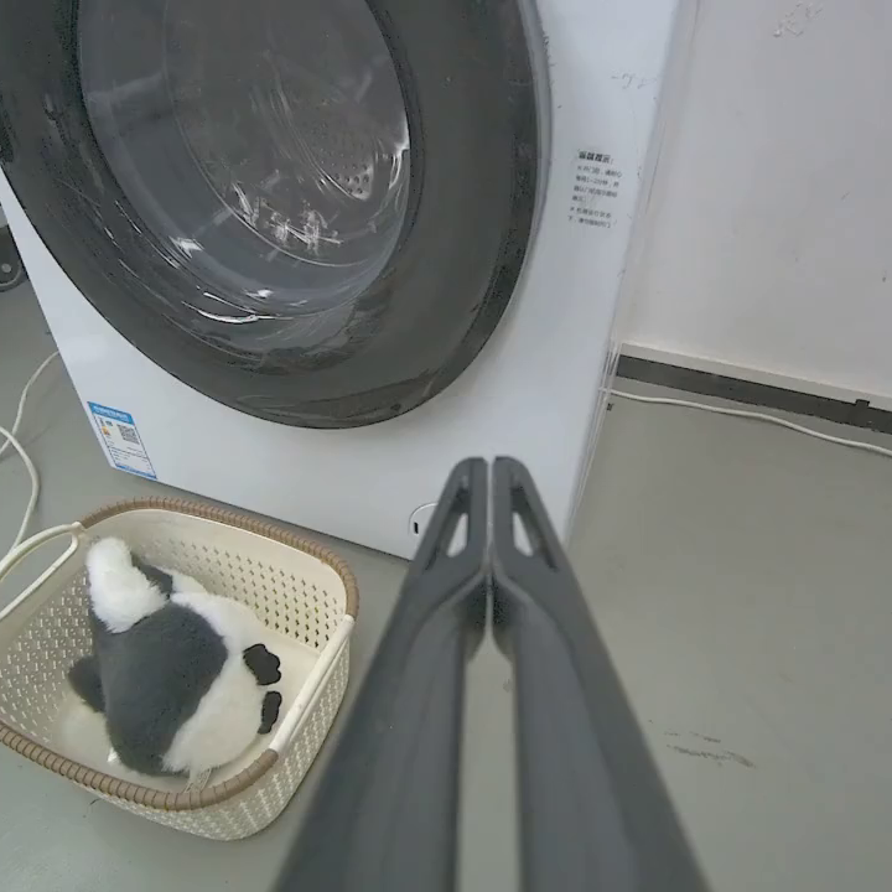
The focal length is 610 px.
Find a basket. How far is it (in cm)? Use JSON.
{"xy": [249, 559], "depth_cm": 60.9}
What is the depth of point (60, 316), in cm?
65.8
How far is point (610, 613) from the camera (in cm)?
71.2
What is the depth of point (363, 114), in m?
0.46
